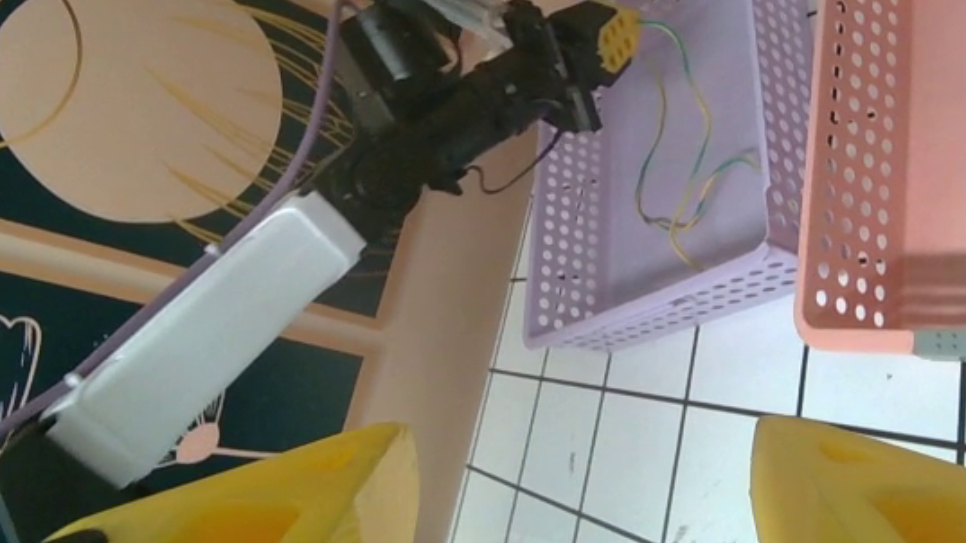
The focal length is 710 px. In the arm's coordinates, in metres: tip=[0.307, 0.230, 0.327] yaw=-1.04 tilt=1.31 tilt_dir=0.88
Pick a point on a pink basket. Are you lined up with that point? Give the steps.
Pink basket: pixel (941, 250)
Where the gripper would land, going straight down: below the image
Error right in the image ~ -0.064 m
Error up in the image ~ 0.188 m
Image right, in the arm's axes = (cos(yaw), sin(yaw)) = (cos(-1.04), sin(-1.04)) = (0.506, -0.862)
Image up, in the arm's axes = (-sin(yaw), cos(yaw)) = (0.862, 0.506)
Move = error right * image right + error up * image up = -0.064 * (0.506, -0.862) + 0.188 * (0.862, 0.506) = (0.130, 0.150) m
Goal = tip + move = (0.307, 0.230) + (0.130, 0.150) = (0.437, 0.380) m
Length of the move = sqrt(0.130**2 + 0.150**2) = 0.198 m
Lined up (within 0.02 m)? 0.198 >= 0.02, so no
